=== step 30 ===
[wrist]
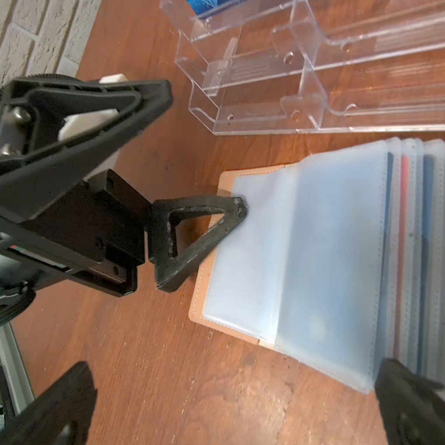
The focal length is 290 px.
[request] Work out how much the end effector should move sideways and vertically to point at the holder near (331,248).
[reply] The move is 41mm right and 15mm up.
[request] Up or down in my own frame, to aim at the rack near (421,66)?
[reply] Shift up, then it points at the rack near (421,66).
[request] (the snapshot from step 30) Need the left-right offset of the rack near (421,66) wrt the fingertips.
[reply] That's 91mm right.
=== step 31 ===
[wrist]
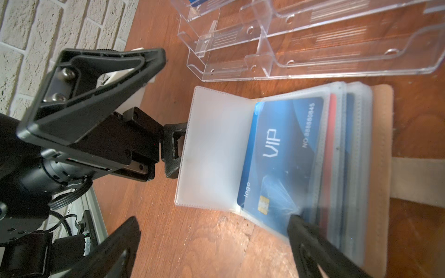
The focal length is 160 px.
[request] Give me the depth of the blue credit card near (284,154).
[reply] Around 103mm.
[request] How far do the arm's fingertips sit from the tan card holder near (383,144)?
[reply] My estimate: 109mm.
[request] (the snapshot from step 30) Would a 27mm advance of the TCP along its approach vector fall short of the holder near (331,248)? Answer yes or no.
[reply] Yes.
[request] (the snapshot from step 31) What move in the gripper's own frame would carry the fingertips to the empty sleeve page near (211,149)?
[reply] 4mm left, 20mm up and 50mm forward in the hand's frame.
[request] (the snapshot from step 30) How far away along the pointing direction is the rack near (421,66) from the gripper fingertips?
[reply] 99mm from the fingertips.
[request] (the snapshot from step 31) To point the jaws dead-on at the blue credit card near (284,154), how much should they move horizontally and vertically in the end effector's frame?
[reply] Approximately 45mm right and 32mm up.
